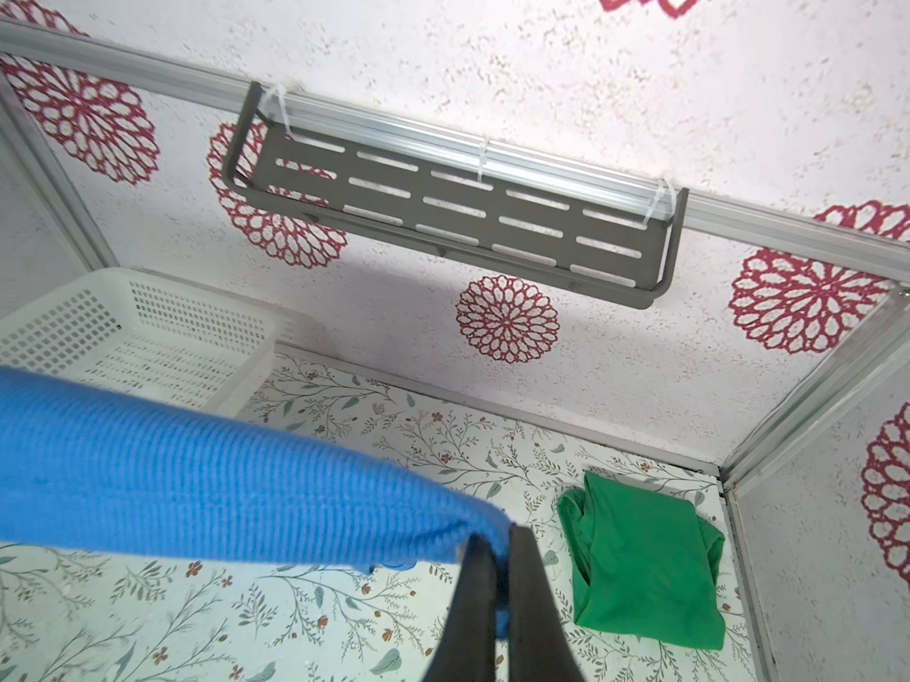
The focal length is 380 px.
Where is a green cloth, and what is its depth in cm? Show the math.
Position in the image: (645, 548)
Edge pixels: (569, 546), (717, 574)
Size in pixels = sqrt((717 - 569)^2 + (574 - 546)^2) = 151 px
Physical size ≈ 20.3 cm
Depth = focal length * physical size / size in pixels = 380 * 20.3 / 151 = 51.1 cm
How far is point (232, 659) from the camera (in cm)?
42.0
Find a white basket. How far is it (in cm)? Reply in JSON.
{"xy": [129, 332], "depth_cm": 68.1}
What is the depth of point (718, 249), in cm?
46.9
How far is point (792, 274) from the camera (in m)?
0.468
